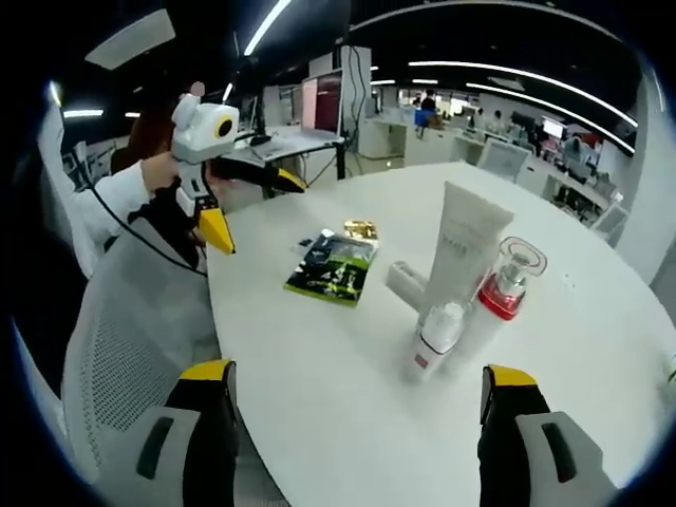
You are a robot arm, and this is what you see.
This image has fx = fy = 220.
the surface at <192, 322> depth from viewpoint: 25.3 centimetres
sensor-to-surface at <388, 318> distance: 29.0 centimetres
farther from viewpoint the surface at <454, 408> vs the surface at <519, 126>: the surface at <519, 126>
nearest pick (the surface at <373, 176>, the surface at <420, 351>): the surface at <420, 351>
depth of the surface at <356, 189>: 63.8 centimetres
